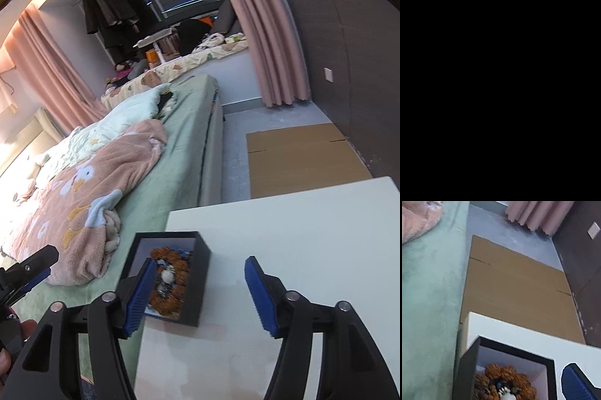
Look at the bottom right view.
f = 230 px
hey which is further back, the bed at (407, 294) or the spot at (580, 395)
bed at (407, 294)
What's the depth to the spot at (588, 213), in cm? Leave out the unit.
147.0
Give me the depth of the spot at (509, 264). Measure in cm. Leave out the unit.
134.5
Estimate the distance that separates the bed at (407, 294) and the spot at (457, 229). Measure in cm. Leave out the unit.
25.1
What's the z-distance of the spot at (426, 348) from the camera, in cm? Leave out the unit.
27.8
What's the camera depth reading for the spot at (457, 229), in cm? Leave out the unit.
51.2
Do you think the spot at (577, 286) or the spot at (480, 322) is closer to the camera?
spot at (480, 322)
